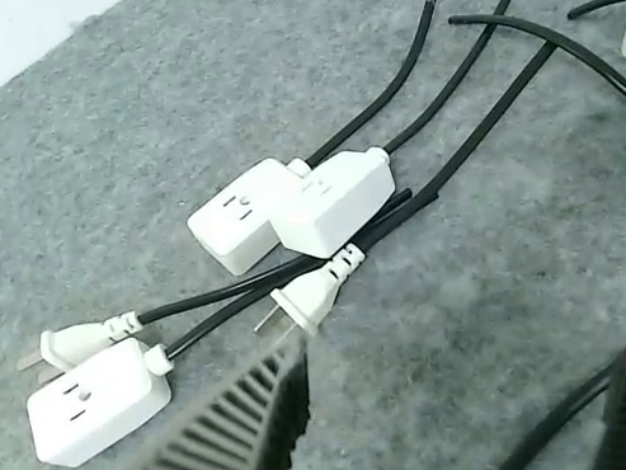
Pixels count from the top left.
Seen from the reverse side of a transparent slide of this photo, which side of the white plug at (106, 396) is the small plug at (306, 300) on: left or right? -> Left
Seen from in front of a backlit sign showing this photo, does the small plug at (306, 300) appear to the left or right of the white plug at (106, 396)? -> Right
